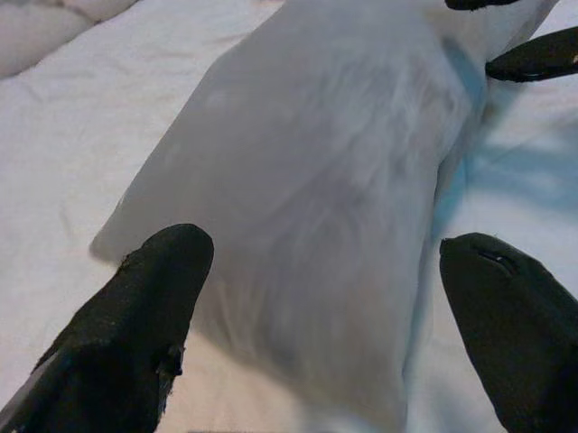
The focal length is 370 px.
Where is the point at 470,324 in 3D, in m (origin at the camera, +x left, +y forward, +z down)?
(-0.041, 0.085, 0.024)

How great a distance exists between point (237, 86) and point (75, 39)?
87.1 cm

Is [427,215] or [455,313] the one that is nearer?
[455,313]

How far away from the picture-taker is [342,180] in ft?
0.601

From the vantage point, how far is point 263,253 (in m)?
0.180

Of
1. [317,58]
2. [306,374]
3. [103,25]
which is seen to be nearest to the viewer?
[306,374]

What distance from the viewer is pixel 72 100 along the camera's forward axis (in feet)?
2.177

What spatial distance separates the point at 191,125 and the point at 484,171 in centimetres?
24.9

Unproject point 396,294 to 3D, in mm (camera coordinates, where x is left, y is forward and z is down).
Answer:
(-49, 175, 36)

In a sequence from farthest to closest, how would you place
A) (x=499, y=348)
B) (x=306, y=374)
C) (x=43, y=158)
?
(x=43, y=158), (x=306, y=374), (x=499, y=348)

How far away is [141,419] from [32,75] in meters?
0.977

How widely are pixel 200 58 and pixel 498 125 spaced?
1.588 ft

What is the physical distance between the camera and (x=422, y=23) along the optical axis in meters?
0.235

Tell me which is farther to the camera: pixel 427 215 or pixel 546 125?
pixel 546 125

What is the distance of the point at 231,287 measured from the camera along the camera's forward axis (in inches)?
7.50

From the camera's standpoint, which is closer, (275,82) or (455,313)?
(455,313)

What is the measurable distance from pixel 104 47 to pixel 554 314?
939 mm

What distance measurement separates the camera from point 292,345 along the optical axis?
176 mm

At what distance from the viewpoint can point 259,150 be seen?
0.639 ft

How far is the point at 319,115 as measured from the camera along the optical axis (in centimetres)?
19.5

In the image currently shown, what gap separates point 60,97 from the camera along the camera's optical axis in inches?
27.11

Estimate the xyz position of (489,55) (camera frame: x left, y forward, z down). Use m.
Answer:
(-0.139, 0.258, -0.115)

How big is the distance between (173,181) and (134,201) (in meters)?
0.046
